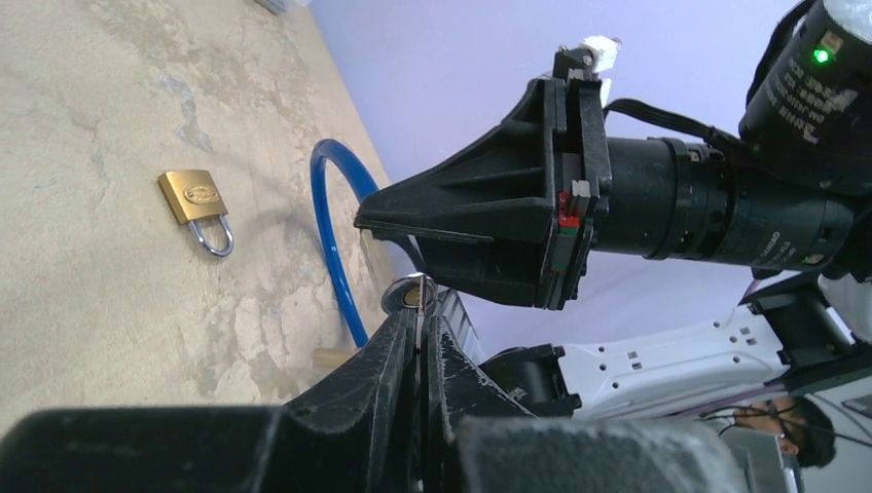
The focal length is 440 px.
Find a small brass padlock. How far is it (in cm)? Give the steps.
Position in the image: (189, 187)
Edges: (180, 170), (222, 256)
Span in the image = sqrt((222 - 180)^2 + (256 - 170)^2) = 96 px
True span ≈ 5.8 cm
Depth = focal length * true span / span in the image = 440 * 5.8 / 96 = 26.6 cm
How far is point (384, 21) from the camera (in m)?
0.64
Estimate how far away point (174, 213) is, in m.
0.26
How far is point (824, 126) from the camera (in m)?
0.15
